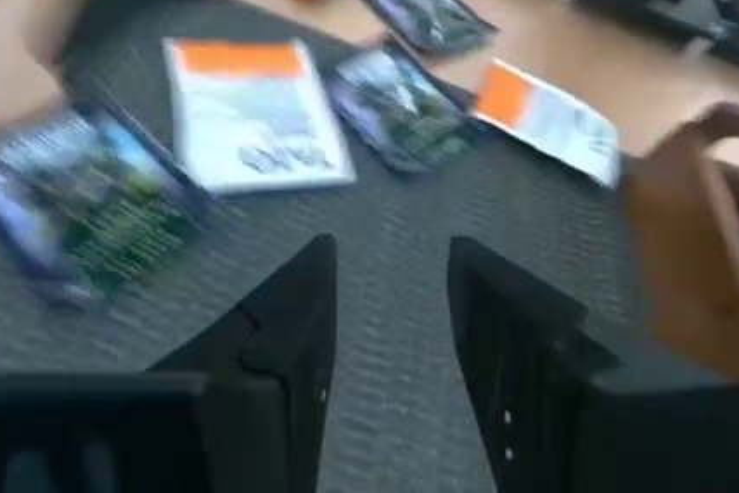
Asked to hand over the left-hand one of the two as seen in the picture, which would you give, the white Tazo sachet at (260,140) or the dark tea sachet at (87,199)?
the dark tea sachet
Sweeping the gripper from the image's left edge toward its right edge, which object does it meet first, the white Tazo sachet at (260,140) or the dark tea sachet at (87,199)?
the dark tea sachet
